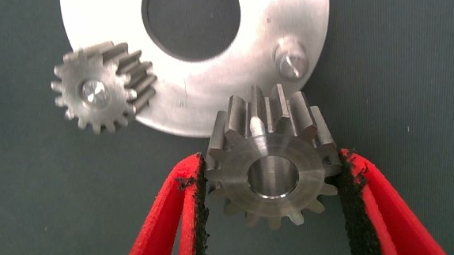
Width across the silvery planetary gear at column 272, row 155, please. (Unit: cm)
about 3.8 centimeters
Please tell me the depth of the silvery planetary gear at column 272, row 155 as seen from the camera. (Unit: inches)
about 3.3 inches
